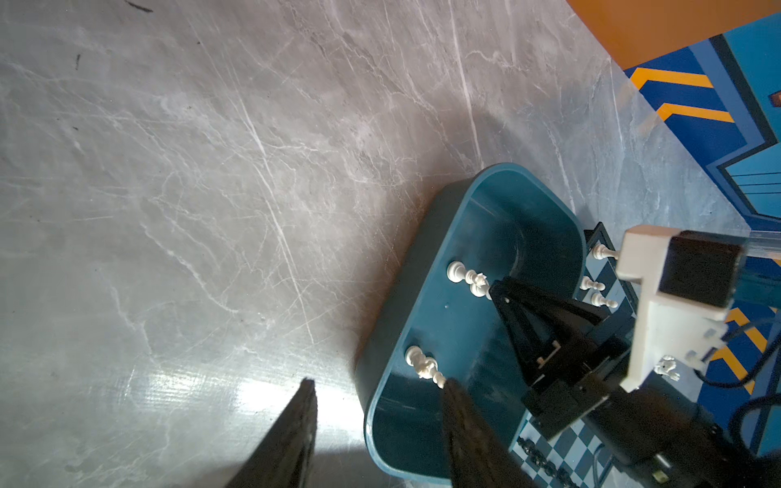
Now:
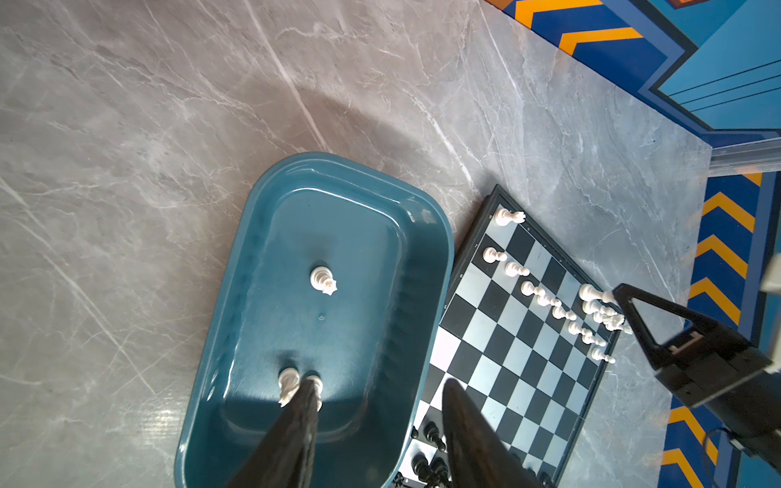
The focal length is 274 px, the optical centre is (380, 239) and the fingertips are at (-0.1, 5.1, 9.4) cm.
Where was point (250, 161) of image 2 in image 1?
[425, 156]
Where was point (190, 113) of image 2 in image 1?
[394, 105]
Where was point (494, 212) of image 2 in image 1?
[594, 246]
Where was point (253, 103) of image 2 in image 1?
[438, 108]
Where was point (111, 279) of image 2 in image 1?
[306, 234]
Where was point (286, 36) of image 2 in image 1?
[473, 57]
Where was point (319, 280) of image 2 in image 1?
[461, 272]
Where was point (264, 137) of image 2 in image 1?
[439, 138]
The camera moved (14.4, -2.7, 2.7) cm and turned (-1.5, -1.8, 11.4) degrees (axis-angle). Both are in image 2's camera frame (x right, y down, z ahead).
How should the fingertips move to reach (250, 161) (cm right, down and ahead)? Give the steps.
Match in image 1: (425, 156)
Lens distortion: small
Without the rotation = (425, 156) rotated by (1.5, 1.8, -11.4) degrees = (416, 139)
Parallax in x = 416 - 250 = 166 px
Pixels from centre = 416 - 380 = 36 px
Depth = (focal length * move right - pixels from centre * move ahead) / parallax = (274 * 14.4 - 36 * 2.7) / 166 = (3945.6 - 97.2) / 166 = 3848.4 / 166 = 23.2 cm
Right of the camera: about -11.0 cm
Down from the camera: about -6.1 cm
From the fingertips = (right, down, depth) - fingertips = (-11.0, -6.1, 23.2) - (-0.1, 5.1, 9.4) = (-10.9, -11.2, 13.8) cm
If I closed now, would that point be between the fingertips? no
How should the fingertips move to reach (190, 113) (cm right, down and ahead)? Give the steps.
Match in image 1: (394, 105)
Lens distortion: small
Without the rotation = (394, 105) rotated by (1.5, 1.8, -11.4) degrees = (375, 95)
Parallax in x = 375 - 190 = 185 px
Pixels from centre = 375 - 380 = -5 px
Depth = (focal length * move right - pixels from centre * move ahead) / parallax = (274 * 14.4 - (-5) * 2.7) / 185 = (3945.6 - (-13.5)) / 185 = 3959.1 / 185 = 21.4 cm
Right of the camera: about -14.8 cm
Down from the camera: about -9.2 cm
From the fingertips = (right, down, depth) - fingertips = (-14.8, -9.2, 21.4) - (-0.1, 5.1, 9.4) = (-14.7, -14.3, 12.0) cm
If I closed now, would that point be between the fingertips? no
